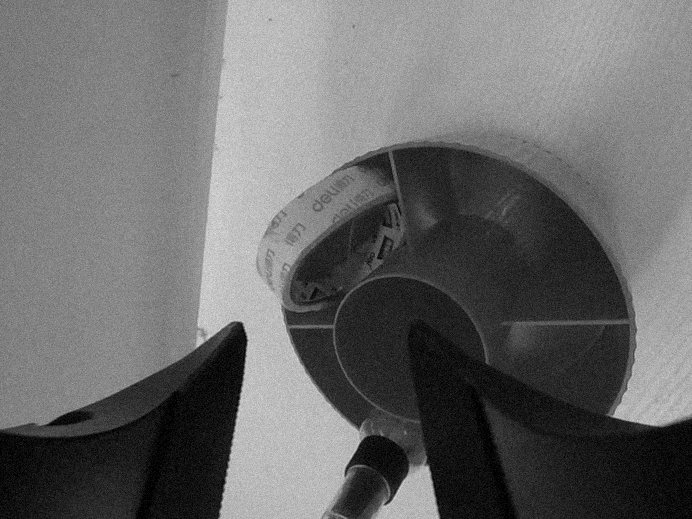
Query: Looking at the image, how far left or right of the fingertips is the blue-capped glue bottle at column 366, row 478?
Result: right 0.6 inches
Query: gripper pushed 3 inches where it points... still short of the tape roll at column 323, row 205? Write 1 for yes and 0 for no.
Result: 0
